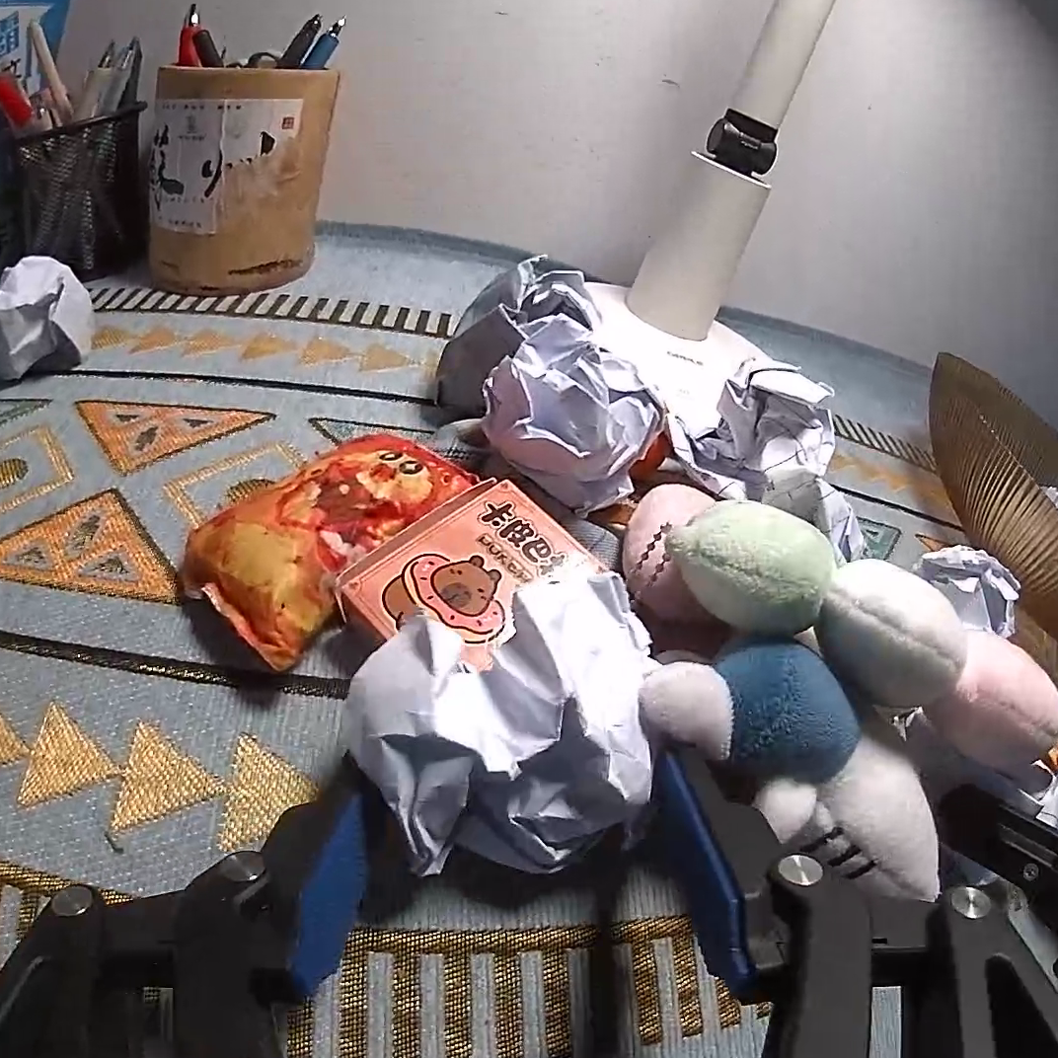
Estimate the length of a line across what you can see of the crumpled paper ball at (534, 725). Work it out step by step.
Actual span ~ 5.2 cm
Opposite edges: (370, 779), (640, 692)
Span in the image = sqrt((640 - 370)**2 + (779 - 692)**2) = 284 px
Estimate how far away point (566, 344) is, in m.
0.169
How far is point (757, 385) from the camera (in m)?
0.183
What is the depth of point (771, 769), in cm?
10.9
